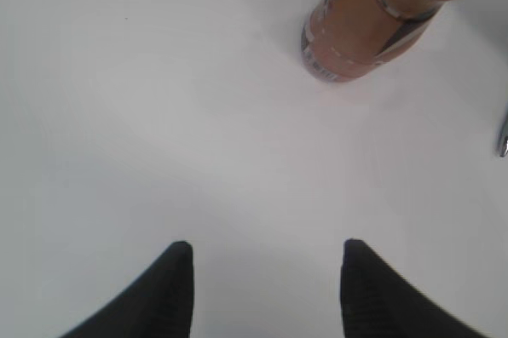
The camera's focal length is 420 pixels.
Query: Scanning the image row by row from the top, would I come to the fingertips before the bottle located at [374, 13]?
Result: No.
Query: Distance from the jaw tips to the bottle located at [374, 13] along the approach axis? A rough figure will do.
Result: 12 centimeters.
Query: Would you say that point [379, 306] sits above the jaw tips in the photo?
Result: No.
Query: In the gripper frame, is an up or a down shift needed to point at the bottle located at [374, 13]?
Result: Up.
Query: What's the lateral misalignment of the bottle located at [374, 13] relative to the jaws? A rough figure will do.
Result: Right 5 centimeters.
